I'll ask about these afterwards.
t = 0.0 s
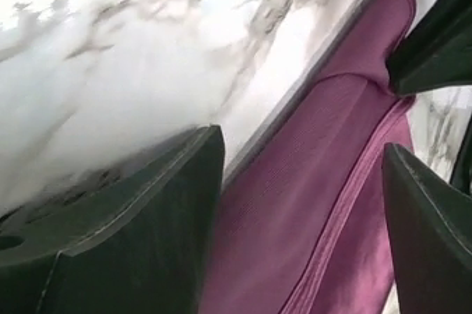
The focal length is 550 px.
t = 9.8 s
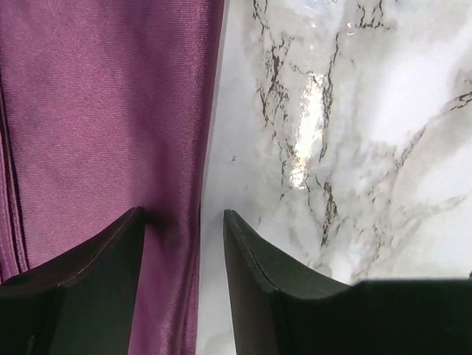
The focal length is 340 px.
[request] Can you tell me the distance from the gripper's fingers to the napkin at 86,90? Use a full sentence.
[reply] The gap between the jaw tips and the napkin at 86,90 is about 7 cm.
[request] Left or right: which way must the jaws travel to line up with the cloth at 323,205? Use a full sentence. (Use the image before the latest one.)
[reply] Aligning the TCP with the cloth at 323,205 requires a shift to the right.
